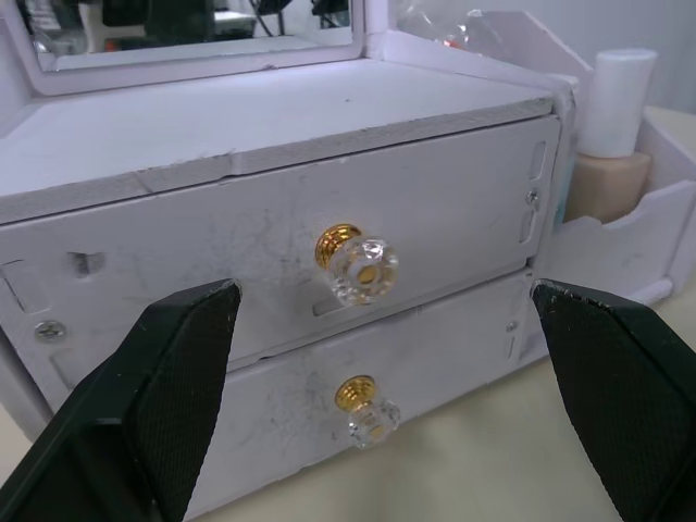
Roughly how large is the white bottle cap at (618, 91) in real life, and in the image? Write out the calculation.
Real size ≈ 5.2 cm
Edges: (602, 156), (629, 48)
Size in the image = √((629 − 602)² + (156 − 48)²) = 111 px
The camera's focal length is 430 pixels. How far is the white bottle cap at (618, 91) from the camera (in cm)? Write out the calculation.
Depth = focal length × real size / size in the image = 430 × 5.2 / 111 = 20.1 cm
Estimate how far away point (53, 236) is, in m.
0.09
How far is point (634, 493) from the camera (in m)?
0.07
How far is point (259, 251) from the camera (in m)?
0.10
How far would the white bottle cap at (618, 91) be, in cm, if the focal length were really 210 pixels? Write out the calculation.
Depth = focal length × real size / size in the image = 210 × 5.2 / 111 = 9.8 cm
